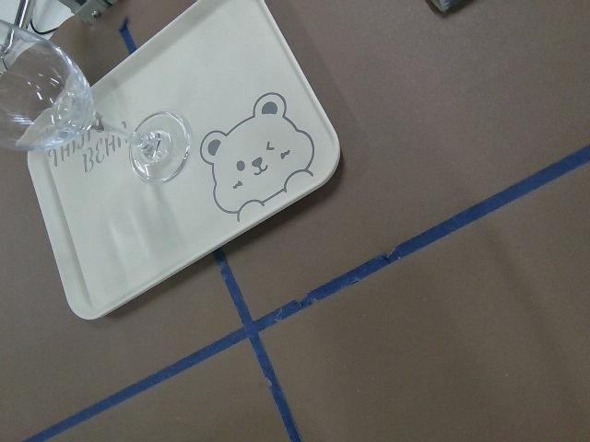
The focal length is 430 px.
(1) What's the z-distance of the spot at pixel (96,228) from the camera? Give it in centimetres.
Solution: 43.4 centimetres.
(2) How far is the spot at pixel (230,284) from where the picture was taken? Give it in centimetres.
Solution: 37.1 centimetres.
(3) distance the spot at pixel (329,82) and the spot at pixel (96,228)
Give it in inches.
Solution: 10.8 inches.
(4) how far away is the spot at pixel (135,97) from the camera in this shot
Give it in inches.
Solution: 17.1 inches.
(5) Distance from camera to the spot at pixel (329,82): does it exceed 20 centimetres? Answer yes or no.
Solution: Yes.
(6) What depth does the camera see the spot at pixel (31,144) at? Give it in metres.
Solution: 0.302 metres.
